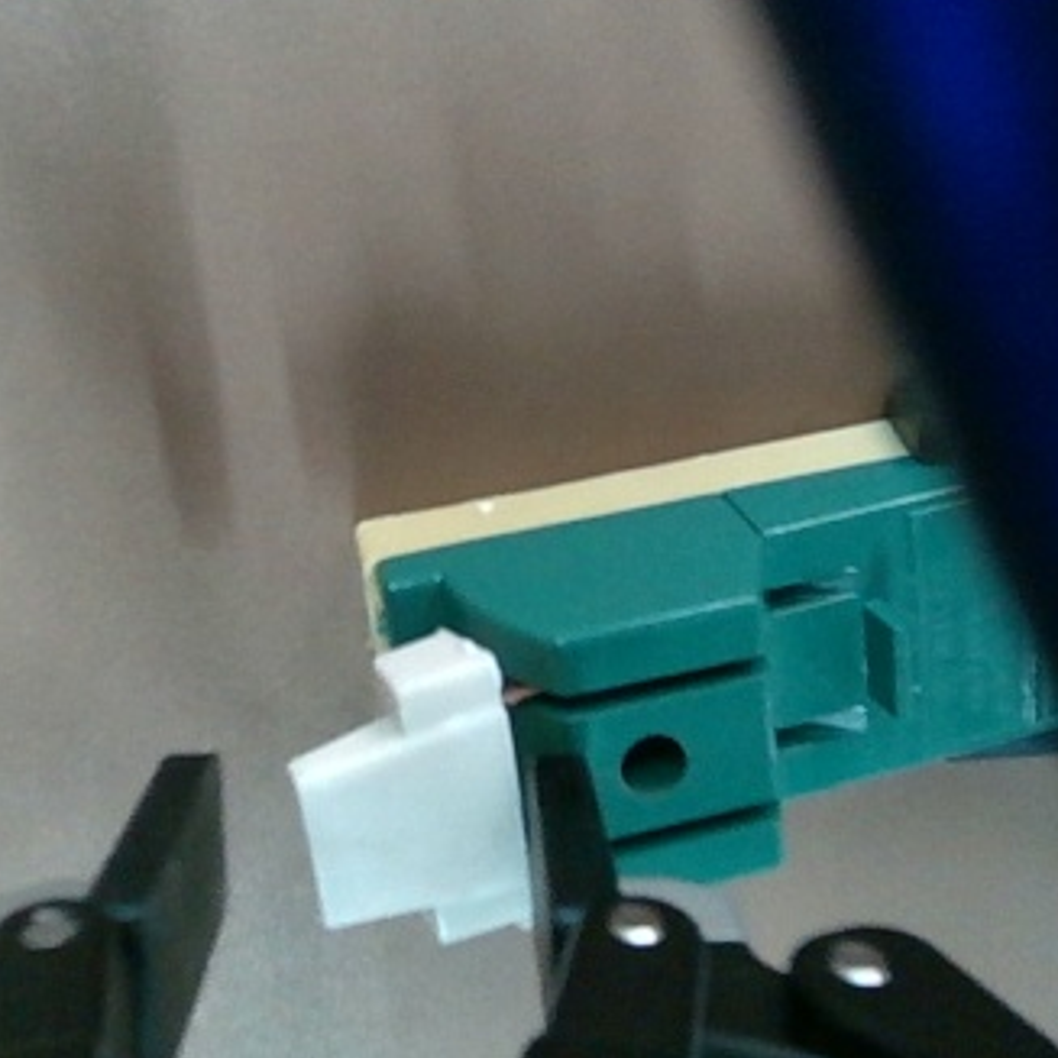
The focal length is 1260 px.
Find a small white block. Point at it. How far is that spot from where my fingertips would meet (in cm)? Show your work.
Where the fingertips would meet: pixel (365, 826), depth ≈ 16.4 cm
Small white block: pixel (412, 826), depth ≈ 15.4 cm
Forward = object depth - fingertip depth = 15.4 - 16.4 = -1.0 cm
Right of the fingertips ≈ 0.6 cm
Down from the fingertips ≈ -0.4 cm
Total distance = sqrt(forward^2 + right^2 + down^2) = sqrt((-1.0)^2 + 0.6^2 + (-0.4)^2) = 1.2 cm
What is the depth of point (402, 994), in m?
0.214
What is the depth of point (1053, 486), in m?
0.186
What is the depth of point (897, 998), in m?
0.102
